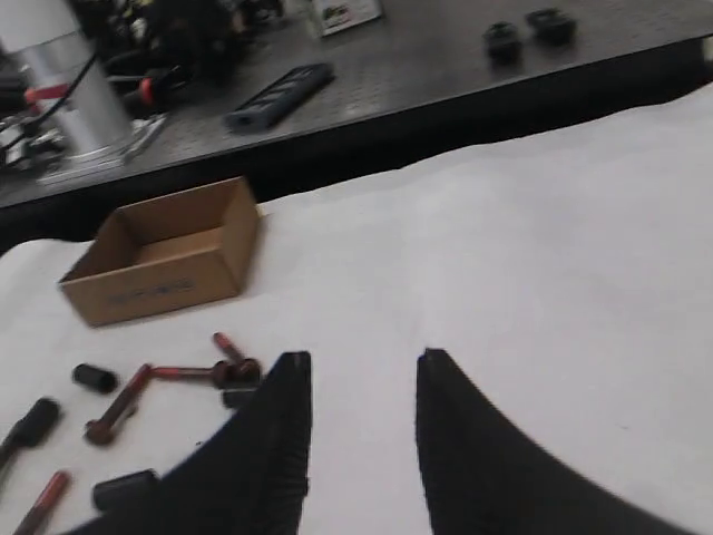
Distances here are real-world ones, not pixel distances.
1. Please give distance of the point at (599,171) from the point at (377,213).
0.225 m
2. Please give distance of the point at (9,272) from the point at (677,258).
0.741 m
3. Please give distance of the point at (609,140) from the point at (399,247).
0.262 m
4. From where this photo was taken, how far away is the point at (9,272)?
0.699 m
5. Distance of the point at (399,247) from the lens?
0.519 m
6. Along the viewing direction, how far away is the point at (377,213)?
0.580 m
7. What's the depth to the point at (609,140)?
0.584 m
